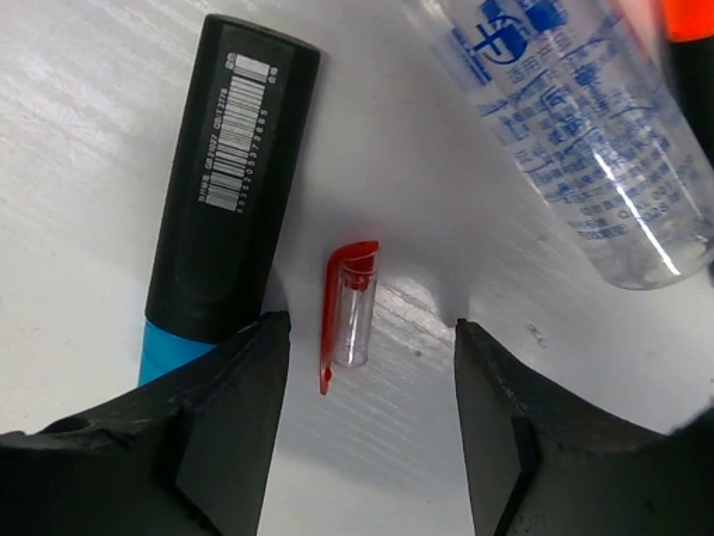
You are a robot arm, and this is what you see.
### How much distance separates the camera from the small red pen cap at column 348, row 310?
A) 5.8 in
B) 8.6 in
A

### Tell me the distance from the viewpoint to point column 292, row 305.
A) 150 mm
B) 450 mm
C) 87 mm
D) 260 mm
A

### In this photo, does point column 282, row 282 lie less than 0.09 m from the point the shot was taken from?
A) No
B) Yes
A

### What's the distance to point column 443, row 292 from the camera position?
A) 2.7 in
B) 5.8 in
B

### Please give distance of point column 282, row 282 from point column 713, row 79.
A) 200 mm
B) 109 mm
B

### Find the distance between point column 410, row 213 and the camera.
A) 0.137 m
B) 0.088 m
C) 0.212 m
A

